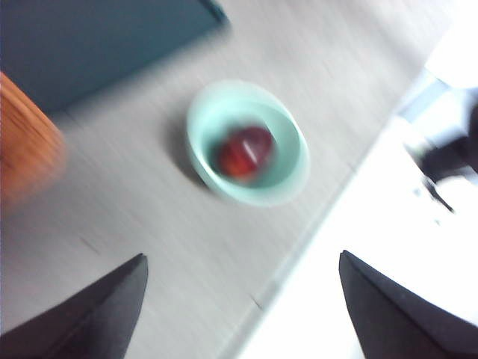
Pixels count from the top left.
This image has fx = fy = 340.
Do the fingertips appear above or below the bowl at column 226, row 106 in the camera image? The fingertips appear below the bowl at column 226, row 106 in the camera image.
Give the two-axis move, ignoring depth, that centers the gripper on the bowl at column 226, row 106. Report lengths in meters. You'd go 0.020 metres left and 0.019 metres up.
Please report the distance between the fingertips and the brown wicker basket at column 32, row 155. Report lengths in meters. 0.203 metres, roughly.
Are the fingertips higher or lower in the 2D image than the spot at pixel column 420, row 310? In the 2D image, the fingertips appear higher than the spot at pixel column 420, row 310.
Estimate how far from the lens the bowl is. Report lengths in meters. Depth: 0.354 metres.
